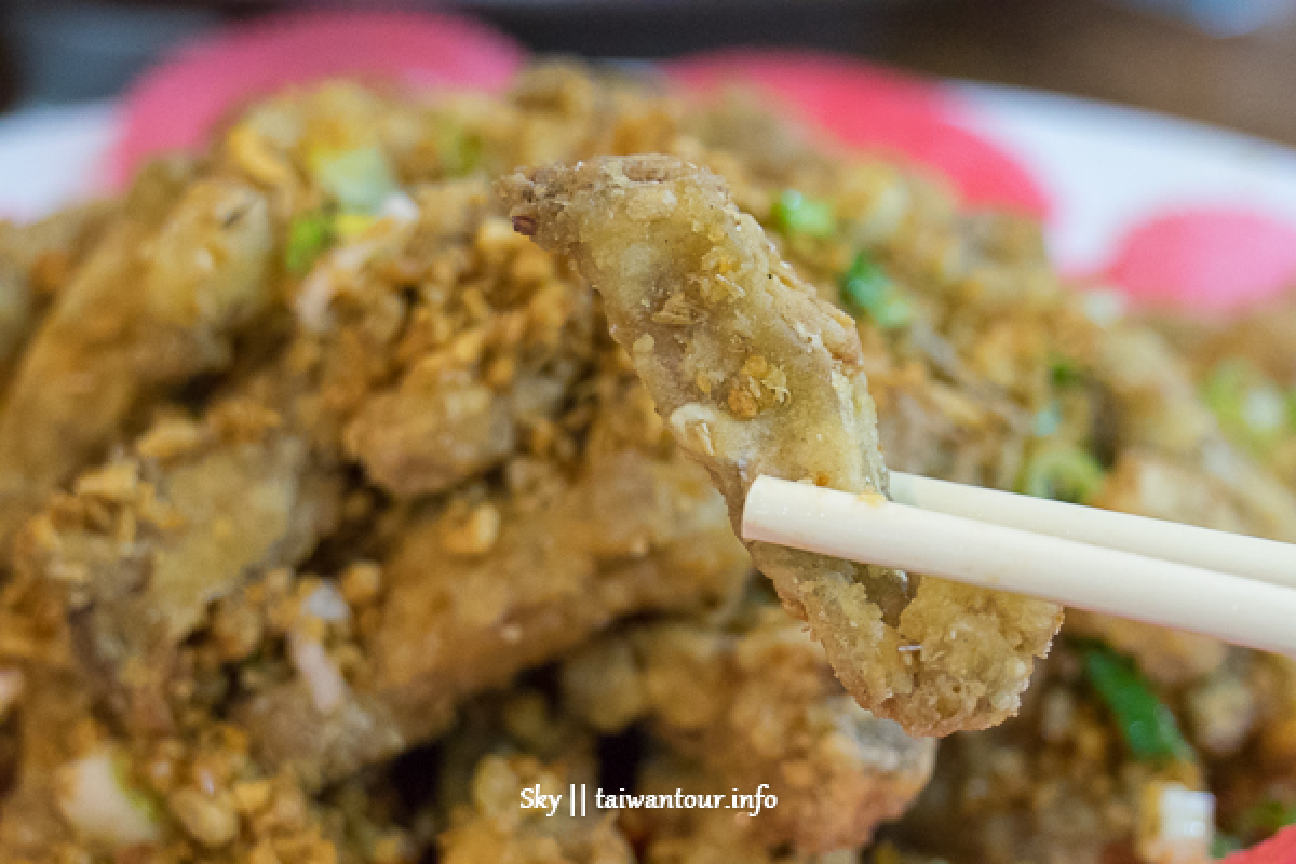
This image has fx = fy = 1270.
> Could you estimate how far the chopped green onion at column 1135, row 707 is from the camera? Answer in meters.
0.142 m
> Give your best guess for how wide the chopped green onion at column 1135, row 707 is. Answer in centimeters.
0.5 cm
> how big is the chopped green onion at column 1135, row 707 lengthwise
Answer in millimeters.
17 mm
